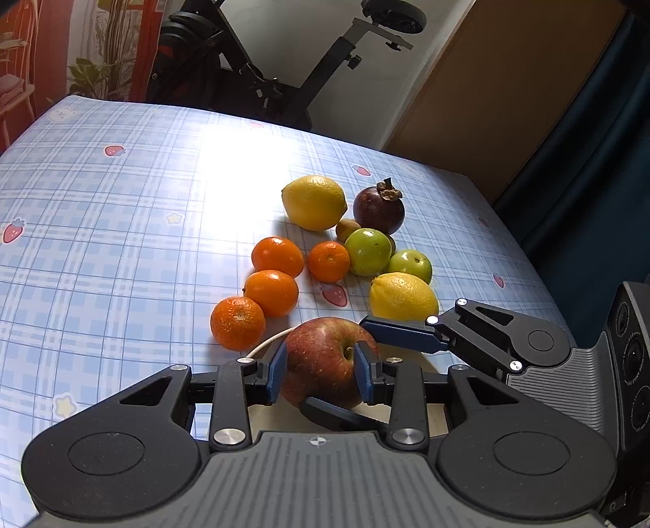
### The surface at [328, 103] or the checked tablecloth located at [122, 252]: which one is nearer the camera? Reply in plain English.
Measured from the camera, the closer of the surface at [328, 103] and the checked tablecloth located at [122, 252] is the checked tablecloth located at [122, 252].

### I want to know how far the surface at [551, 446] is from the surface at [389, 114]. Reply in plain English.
From the surface at [551, 446] to the surface at [389, 114] it is 1370mm.

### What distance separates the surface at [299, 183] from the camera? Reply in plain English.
From the lens, the surface at [299, 183] is about 278mm away.

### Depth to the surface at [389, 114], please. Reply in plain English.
The surface at [389, 114] appears at a camera distance of 1167mm.

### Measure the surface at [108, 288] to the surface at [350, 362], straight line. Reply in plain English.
The real-world distance between the surface at [108, 288] and the surface at [350, 362] is approximately 184mm.

